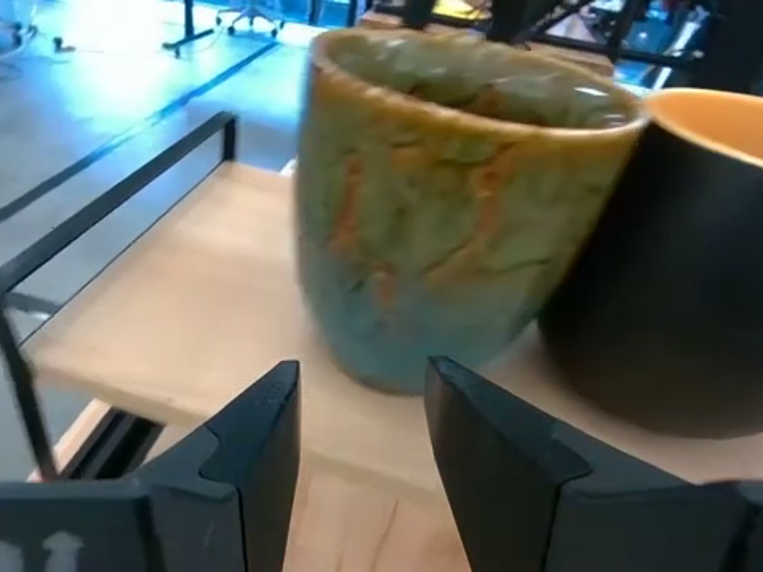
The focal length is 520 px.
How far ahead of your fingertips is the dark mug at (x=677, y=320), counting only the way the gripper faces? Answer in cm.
About 4.6cm.

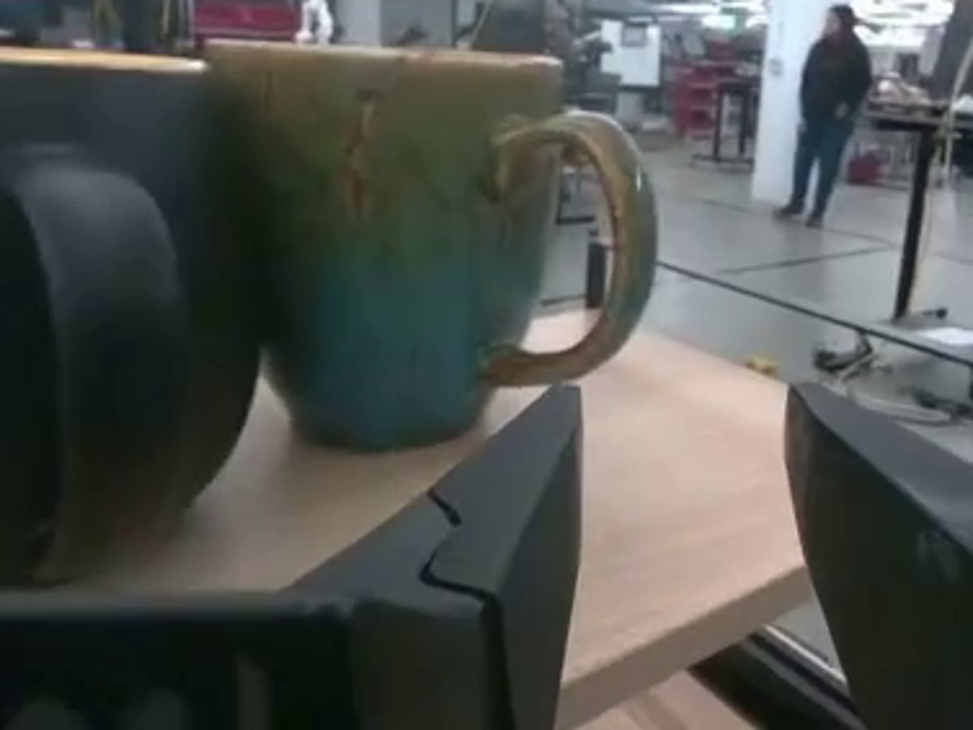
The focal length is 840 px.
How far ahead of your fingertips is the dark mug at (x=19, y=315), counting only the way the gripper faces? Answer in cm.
About 3.1cm.

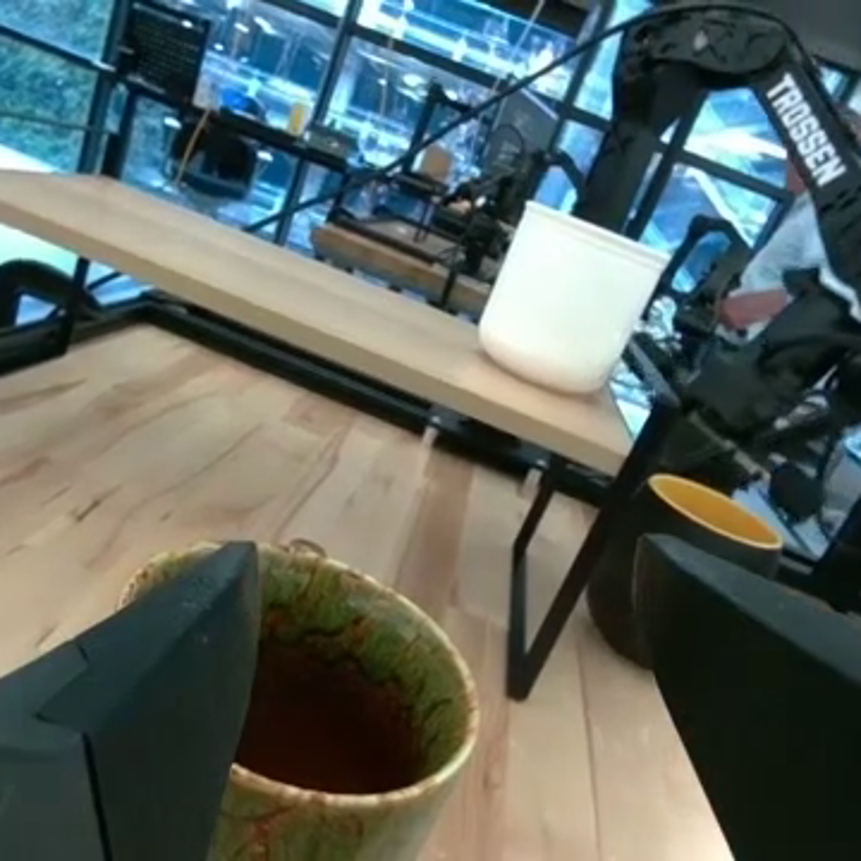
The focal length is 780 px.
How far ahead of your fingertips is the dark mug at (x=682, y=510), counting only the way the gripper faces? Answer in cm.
About 33.0cm.

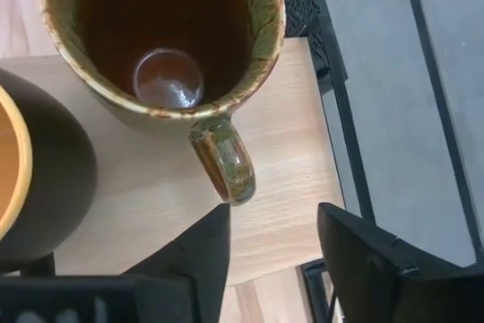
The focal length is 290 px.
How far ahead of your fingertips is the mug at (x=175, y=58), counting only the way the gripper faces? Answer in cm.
About 15.1cm.

